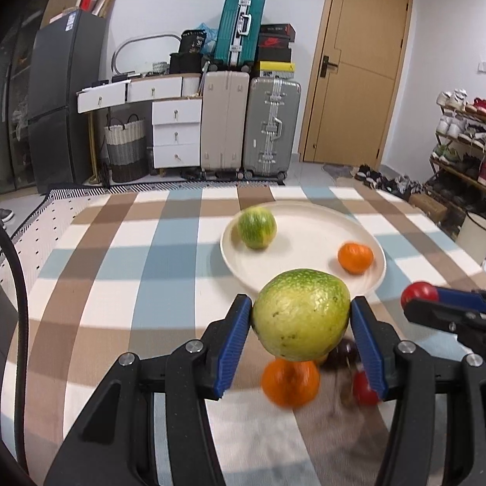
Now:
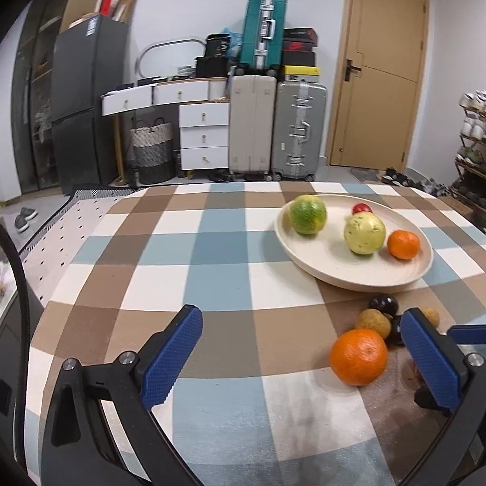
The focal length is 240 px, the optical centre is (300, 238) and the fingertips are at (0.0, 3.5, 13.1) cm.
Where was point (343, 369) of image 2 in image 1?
[274, 392]
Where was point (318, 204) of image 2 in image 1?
[266, 216]
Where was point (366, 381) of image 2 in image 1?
[298, 404]
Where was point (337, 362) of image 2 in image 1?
[268, 385]
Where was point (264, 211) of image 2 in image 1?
[217, 221]
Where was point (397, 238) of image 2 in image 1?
[347, 251]
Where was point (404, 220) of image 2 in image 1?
[360, 229]
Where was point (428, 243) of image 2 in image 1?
[382, 255]
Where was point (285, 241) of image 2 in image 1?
[229, 256]
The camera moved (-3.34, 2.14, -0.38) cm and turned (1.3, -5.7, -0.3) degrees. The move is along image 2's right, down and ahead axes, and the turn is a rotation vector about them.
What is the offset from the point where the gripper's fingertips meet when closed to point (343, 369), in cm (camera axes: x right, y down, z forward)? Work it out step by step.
In image 1: (274, 392)
Lens distortion: too large to triangulate
Depth by eye ≈ 13.4 cm
Right of the camera ≈ 2.7 cm
Down from the camera ≈ 8.3 cm
From the fingertips = (right, down, depth) - fingertips = (2.7, 8.3, 13.4) - (0.0, 3.5, 13.1) = (2.7, 4.8, 0.3) cm
Is that point where the fingertips would close? no
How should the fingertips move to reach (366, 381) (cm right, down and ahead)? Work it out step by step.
In image 1: (298, 404)
Lens distortion: too large to triangulate
Depth by eye ≈ 13.1 cm
Right of the camera ≈ 4.3 cm
Down from the camera ≈ 9.3 cm
From the fingertips = (right, down, depth) - fingertips = (4.3, 9.3, 13.1) - (0.0, 3.5, 13.1) = (4.3, 5.8, 0.0) cm
Is that point where the fingertips would close? no
